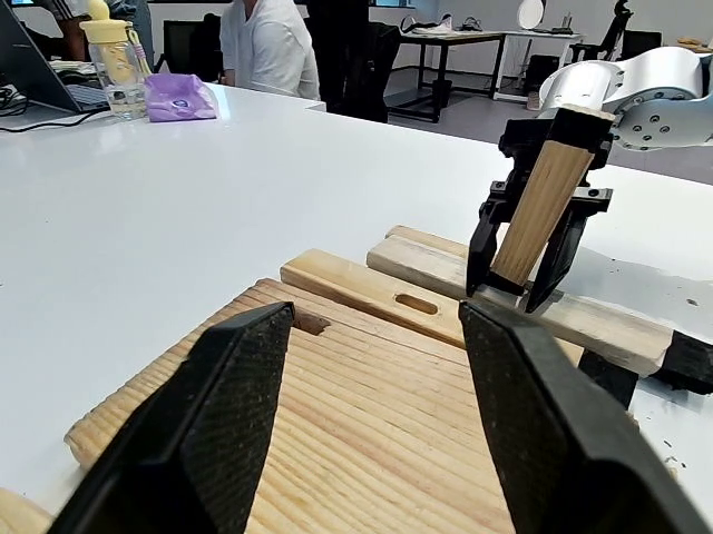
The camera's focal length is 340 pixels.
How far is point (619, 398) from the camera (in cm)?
19.4
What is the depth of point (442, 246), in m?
0.299
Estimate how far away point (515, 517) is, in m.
0.067
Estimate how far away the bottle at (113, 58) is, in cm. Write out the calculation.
True size ≈ 7.5 cm
Opposite edges: (94, 65), (134, 52)
Size in pixels = sqrt((134 - 94)^2 + (65 - 52)^2) = 42 px
Depth = focal length * true size / size in pixels = 340 * 7.5 / 42 = 60.7 cm
